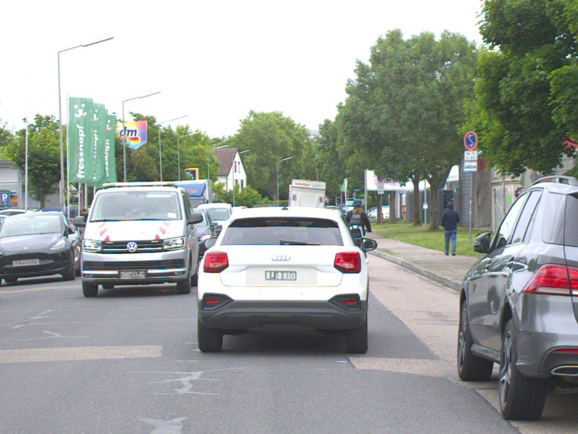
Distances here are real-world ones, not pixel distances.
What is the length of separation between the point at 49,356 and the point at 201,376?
3.05 meters

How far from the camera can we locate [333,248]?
16765mm

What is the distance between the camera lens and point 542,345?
1146cm

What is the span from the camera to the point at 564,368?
37.7 ft

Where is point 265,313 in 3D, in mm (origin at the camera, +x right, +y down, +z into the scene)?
(-234, 944, 16655)

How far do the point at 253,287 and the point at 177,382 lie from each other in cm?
232

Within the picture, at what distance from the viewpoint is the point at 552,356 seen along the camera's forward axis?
11.3m

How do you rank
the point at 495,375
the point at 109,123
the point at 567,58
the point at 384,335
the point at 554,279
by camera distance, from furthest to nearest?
the point at 109,123
the point at 567,58
the point at 384,335
the point at 495,375
the point at 554,279

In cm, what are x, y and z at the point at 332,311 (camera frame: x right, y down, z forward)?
(42, 92, 1669)

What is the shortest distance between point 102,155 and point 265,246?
2500 inches

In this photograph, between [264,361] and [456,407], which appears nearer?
[456,407]

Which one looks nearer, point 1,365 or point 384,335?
point 1,365

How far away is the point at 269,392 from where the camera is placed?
13791mm

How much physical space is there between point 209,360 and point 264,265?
1122 millimetres

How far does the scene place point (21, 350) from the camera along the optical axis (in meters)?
18.7

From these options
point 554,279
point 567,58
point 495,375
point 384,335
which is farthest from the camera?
point 567,58

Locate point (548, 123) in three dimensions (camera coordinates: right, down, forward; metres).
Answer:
(6.46, -2.32, 42.01)

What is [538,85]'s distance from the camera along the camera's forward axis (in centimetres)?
4149

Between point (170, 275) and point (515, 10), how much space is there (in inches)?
636

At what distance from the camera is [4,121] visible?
66.1 m

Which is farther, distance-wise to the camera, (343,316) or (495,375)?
(343,316)

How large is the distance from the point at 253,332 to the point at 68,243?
21.5 metres

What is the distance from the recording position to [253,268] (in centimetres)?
1680
